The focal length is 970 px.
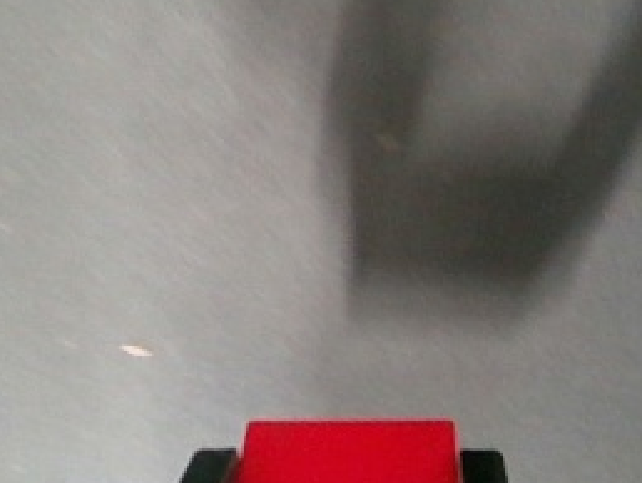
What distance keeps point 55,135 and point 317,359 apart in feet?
0.23

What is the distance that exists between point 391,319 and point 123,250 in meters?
0.06

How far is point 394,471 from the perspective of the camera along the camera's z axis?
0.496 feet

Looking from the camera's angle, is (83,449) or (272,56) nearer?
(272,56)

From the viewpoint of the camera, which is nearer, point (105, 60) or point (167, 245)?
point (105, 60)

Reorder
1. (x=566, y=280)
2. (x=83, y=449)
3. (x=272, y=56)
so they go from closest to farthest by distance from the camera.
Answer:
(x=272, y=56), (x=566, y=280), (x=83, y=449)

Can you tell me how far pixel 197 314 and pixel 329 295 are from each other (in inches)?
1.12

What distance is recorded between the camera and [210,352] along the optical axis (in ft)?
0.69

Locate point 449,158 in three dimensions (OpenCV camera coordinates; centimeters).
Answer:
(2.3, -1.5, 17.1)

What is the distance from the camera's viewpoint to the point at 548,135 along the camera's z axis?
0.17 m

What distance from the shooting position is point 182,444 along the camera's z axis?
0.23 metres

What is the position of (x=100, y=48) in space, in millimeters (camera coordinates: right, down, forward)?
(-37, -33, 164)

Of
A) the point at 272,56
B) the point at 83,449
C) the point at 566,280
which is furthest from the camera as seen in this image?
the point at 83,449

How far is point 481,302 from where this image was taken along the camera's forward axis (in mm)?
193

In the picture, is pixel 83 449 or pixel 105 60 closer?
pixel 105 60

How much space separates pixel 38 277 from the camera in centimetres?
20.0

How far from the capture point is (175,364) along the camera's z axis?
0.700 feet

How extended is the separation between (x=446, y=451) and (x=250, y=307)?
0.200 feet

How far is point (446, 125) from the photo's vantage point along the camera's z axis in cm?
16.6

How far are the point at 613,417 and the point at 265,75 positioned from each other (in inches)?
4.33

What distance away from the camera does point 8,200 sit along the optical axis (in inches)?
7.38

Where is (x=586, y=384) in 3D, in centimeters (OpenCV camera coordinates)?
(5.7, 3.1, 20.5)

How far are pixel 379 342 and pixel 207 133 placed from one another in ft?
0.20
